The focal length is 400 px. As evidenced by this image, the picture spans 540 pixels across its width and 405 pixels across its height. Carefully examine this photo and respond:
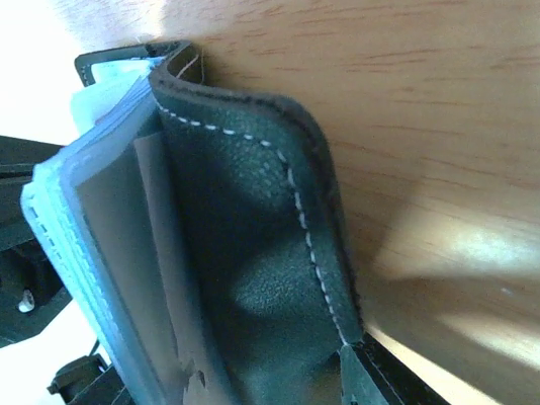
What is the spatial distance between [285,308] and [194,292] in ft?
0.069

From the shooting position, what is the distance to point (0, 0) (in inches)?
10.19

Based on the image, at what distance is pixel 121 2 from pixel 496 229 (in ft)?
0.384

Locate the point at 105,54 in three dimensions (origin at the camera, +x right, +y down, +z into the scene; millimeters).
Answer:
(-55, -50, 131)

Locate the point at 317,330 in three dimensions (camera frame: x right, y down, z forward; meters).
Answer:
(0.010, 0.027, 0.083)

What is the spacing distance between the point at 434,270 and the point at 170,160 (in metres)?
0.055

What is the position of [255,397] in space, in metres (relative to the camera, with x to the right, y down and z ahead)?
(-0.004, 0.050, 0.101)

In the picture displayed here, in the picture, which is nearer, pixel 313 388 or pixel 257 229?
pixel 257 229

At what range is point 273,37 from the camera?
0.250ft

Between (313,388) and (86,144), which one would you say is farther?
(313,388)

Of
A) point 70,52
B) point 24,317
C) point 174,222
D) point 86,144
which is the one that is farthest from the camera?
point 70,52

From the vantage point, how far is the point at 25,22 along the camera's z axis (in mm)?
233

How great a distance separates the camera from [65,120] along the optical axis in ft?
0.961

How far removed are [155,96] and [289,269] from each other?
42 millimetres

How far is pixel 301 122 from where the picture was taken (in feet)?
0.207

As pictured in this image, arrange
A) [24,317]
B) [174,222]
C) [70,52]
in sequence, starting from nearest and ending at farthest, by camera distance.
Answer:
[174,222], [24,317], [70,52]

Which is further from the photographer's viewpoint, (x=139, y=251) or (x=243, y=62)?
(x=243, y=62)

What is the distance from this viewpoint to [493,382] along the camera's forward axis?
0.076 meters

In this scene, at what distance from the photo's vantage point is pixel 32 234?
10.5cm

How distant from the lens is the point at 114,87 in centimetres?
11.4

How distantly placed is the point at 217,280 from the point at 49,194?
0.146 ft

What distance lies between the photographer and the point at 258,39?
0.261 feet

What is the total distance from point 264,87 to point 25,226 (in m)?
0.072
